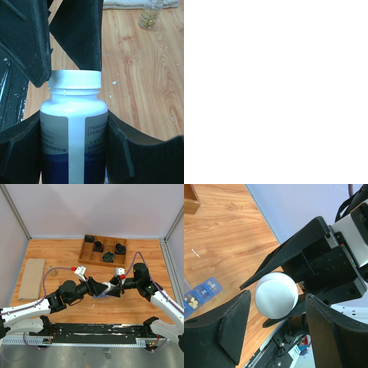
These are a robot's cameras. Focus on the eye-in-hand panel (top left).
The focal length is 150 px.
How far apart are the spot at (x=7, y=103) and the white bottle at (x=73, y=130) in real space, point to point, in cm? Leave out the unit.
33.0
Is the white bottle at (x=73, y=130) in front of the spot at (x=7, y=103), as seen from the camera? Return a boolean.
True
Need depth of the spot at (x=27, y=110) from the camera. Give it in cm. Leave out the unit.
34.8
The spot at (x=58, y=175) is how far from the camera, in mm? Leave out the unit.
92
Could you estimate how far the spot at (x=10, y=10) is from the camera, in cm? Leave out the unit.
7.7
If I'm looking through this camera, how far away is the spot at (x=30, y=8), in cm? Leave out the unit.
7.1
